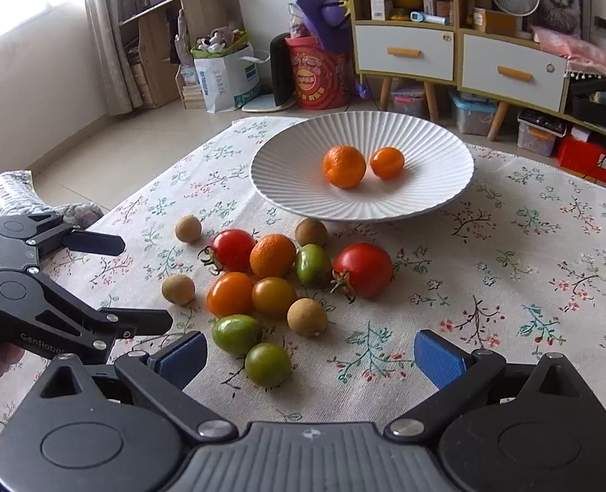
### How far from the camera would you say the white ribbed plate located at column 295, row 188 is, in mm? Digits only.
293

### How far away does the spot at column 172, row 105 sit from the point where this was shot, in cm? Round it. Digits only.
185

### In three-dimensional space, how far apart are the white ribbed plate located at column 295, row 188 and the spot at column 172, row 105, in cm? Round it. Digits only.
196

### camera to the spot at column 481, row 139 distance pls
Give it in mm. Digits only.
1012

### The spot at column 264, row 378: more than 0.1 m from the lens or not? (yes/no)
Yes

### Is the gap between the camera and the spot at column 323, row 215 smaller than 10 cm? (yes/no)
No

